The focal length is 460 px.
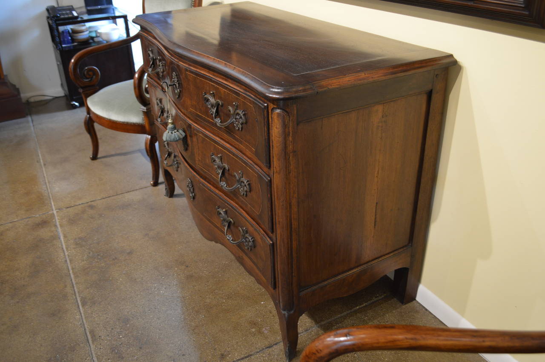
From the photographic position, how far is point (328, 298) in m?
1.53

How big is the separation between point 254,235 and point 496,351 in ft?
2.82

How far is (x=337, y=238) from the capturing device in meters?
1.43

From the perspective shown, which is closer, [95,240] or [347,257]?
[347,257]

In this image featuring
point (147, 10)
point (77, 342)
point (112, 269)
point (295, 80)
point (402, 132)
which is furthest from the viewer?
point (147, 10)

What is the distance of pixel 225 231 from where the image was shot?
5.32ft

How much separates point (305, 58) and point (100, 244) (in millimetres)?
1413

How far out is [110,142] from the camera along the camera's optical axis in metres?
3.23

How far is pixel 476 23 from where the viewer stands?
1.25m

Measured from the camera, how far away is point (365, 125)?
4.22 feet

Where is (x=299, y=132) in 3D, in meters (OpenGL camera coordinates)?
(0.07, 0.12, -1.18)

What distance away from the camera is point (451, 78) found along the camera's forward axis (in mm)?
1365

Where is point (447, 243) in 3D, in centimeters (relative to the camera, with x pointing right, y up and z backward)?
(59, -21, -156)

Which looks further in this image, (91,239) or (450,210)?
(91,239)

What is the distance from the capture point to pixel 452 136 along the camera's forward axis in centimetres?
142

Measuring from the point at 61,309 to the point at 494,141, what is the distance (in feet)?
5.46

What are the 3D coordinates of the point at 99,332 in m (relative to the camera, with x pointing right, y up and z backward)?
(-0.64, -0.56, -1.71)

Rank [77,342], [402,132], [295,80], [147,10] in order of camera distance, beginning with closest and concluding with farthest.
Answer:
[295,80], [402,132], [77,342], [147,10]

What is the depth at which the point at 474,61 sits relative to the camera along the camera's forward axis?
1.28 metres

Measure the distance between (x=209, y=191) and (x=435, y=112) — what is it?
821 mm

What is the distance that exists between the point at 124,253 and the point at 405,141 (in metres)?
1.38

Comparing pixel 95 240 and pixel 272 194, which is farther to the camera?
pixel 95 240

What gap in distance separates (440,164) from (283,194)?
1.88ft
